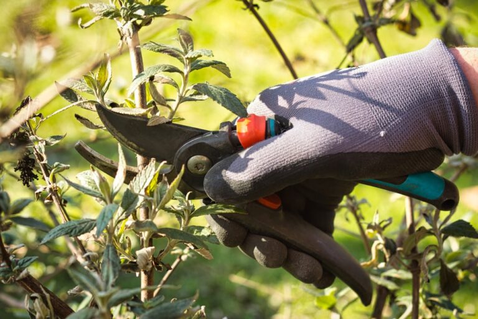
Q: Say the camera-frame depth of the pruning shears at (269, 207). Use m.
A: 0.543m
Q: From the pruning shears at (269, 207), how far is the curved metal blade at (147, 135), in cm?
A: 9.4cm
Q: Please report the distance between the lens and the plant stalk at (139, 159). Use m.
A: 0.514m
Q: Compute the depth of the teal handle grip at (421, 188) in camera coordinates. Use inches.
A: 20.5in
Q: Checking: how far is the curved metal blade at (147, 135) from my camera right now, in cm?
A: 49.6cm
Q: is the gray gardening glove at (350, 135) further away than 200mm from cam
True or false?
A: true
